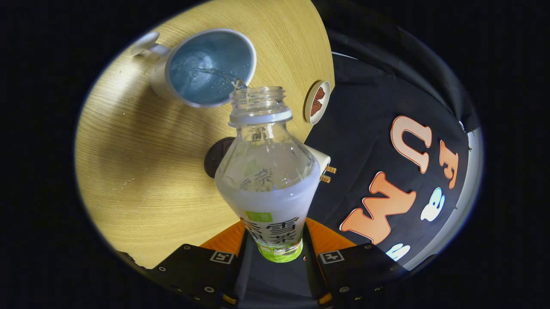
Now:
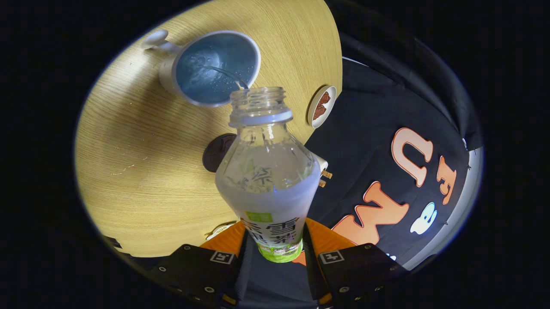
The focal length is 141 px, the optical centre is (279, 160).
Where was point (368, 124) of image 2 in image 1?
[365, 116]
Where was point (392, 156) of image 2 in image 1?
[392, 145]
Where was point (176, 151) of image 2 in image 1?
[176, 160]
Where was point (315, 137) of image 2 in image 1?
[314, 133]
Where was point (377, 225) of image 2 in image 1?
[387, 216]
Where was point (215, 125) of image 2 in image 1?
[214, 130]
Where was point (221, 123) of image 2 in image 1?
[220, 127]
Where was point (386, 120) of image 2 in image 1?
[382, 110]
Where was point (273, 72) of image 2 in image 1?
[267, 71]
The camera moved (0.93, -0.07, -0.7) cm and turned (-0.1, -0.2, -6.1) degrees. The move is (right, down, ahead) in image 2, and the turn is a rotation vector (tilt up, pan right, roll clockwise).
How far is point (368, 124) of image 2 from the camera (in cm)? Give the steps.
In image 1: (365, 116)
Lens distortion: too large to triangulate
Depth by eye ≈ 58.8 cm
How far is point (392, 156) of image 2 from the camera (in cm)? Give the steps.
In image 1: (392, 145)
Lens distortion: too large to triangulate
Depth by eye ≈ 51.1 cm
